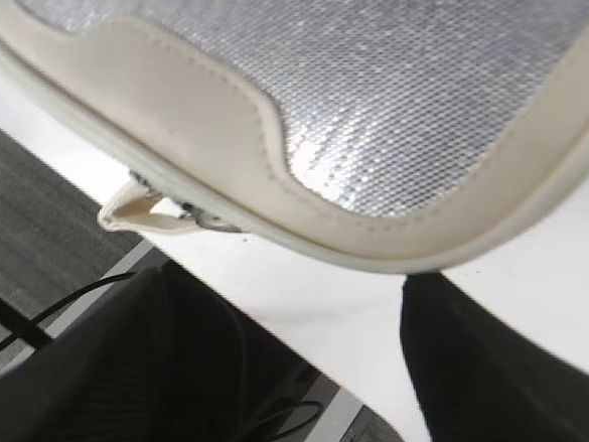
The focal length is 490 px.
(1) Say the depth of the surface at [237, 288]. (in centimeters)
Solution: 28.2 cm
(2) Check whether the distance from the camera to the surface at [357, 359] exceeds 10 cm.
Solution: yes
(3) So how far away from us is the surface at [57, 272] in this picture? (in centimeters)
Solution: 142.2 cm
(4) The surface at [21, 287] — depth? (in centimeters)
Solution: 146.8 cm
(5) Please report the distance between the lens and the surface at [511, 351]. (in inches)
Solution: 3.2 in
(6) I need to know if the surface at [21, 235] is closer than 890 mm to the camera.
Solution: no
